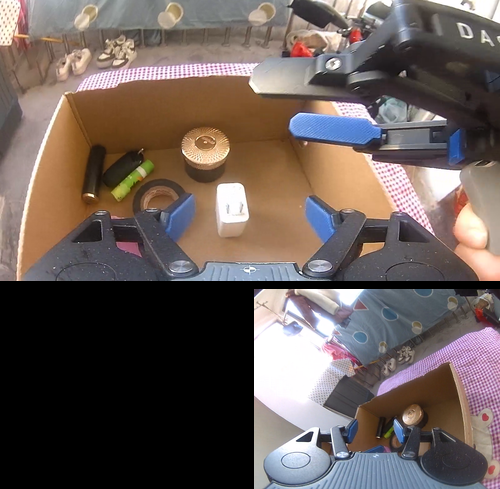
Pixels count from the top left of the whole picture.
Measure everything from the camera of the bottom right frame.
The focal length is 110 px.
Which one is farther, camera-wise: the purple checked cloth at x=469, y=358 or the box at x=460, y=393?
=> the purple checked cloth
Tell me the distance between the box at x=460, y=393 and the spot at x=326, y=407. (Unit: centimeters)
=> 111.3 cm
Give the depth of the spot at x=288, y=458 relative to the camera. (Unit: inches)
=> 1.6 in
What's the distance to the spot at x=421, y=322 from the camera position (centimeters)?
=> 108.0 cm
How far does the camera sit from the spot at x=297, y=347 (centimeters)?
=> 155.2 cm
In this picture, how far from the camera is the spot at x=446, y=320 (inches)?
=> 38.1 in
